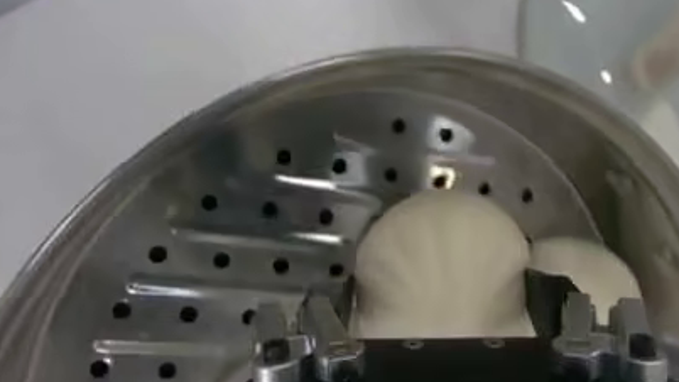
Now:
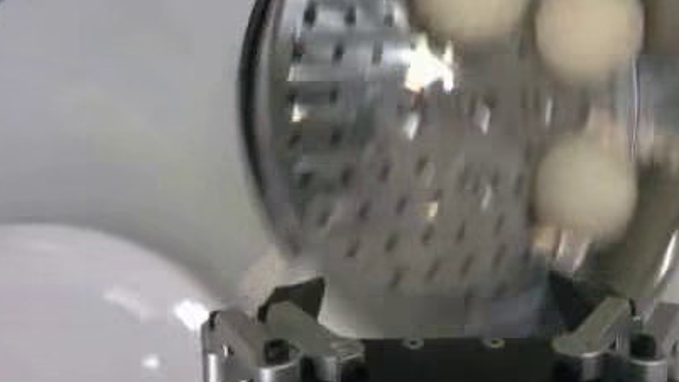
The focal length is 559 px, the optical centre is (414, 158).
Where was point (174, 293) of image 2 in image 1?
out of view
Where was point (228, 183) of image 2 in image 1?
hidden
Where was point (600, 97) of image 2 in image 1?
out of view
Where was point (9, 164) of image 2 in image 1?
out of view
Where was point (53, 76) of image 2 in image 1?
out of view
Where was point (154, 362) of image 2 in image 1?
out of view
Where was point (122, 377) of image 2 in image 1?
out of view
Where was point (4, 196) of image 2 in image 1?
out of view
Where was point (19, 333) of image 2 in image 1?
out of view
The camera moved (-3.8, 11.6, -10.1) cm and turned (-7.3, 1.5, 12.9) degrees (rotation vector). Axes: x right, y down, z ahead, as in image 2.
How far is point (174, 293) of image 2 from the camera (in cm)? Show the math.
In image 1: out of view, so can't triangulate
Depth by eye ~ 41.8 cm
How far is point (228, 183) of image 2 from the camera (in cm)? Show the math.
In image 1: hidden, so can't triangulate
Depth by eye ~ 44.8 cm
